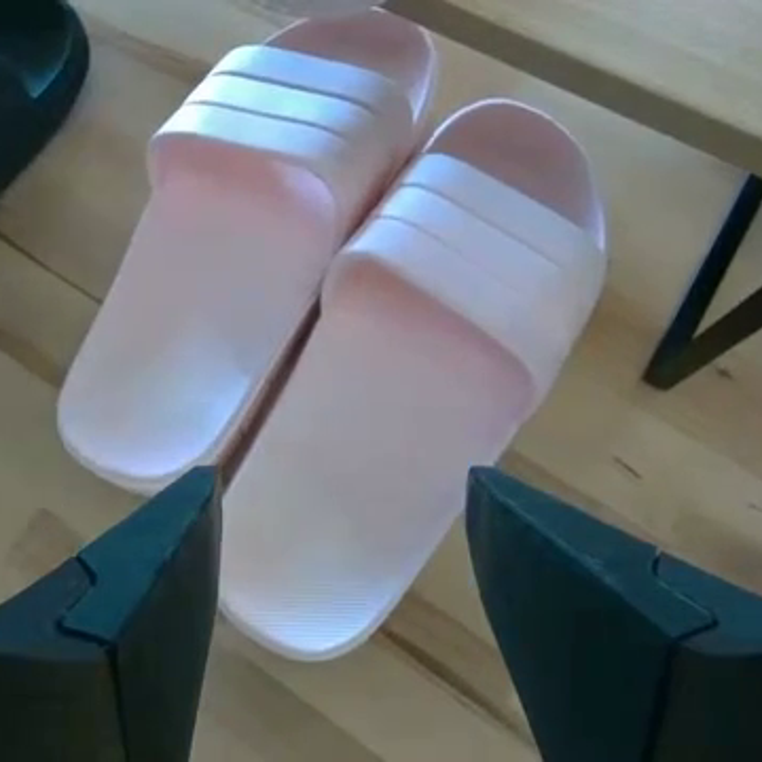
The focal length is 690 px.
What's the real length of the pink slide located at (464, 278), longest dimension? Use a full sentence. End to end, the pink slide located at (464, 278) spans about 9.5 inches.
How wide does the hand have to open to take the pink slide located at (464, 278)? Use a full sentence. The pink slide located at (464, 278) is approximately 3.5 inches in width.
Can you tell how far the pink slide located at (464, 278) is from the camera? Use a full sentence. The depth of the pink slide located at (464, 278) is 9.8 inches.
